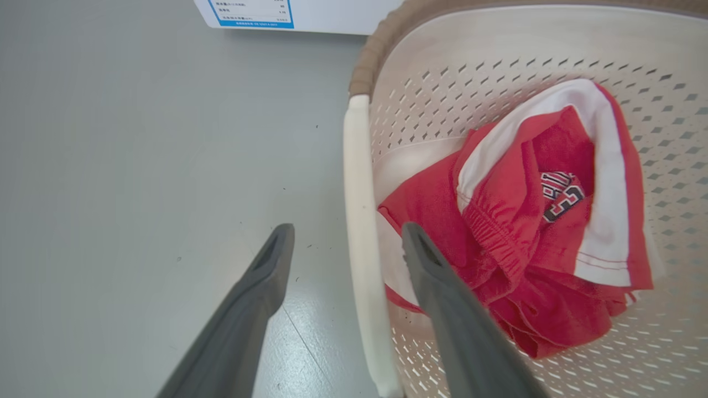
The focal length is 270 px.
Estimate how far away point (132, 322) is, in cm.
23.7
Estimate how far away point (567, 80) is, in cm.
18.4
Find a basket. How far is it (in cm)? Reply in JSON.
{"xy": [461, 57], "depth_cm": 16.6}
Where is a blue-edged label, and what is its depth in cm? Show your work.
Position in the image: (269, 18)
Opposite edges: (215, 14), (291, 14)
Size in the image = 291 - 215 = 76 px
Actual size ≈ 6.5 cm
Distance from the camera = focal length * actual size / size in the image = 270 * 6.5 / 76 = 23.1 cm
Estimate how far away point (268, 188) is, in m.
0.26
